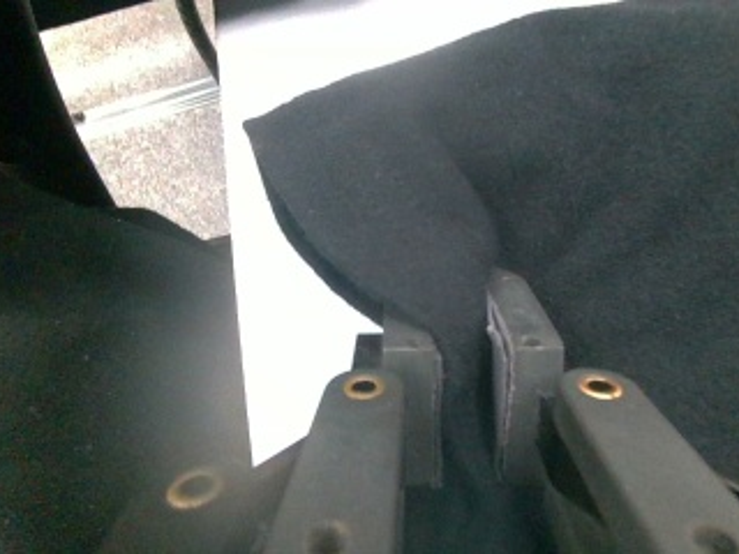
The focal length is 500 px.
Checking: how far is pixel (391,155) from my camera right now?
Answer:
About 124 mm
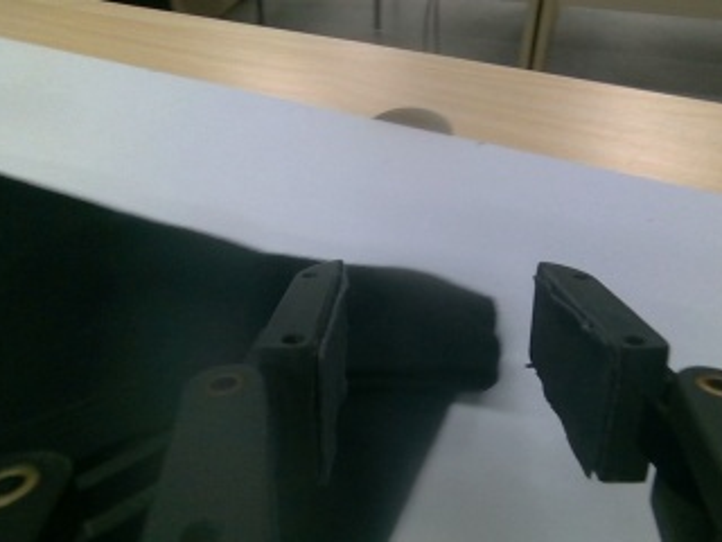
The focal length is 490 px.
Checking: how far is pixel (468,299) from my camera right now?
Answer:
About 164 mm
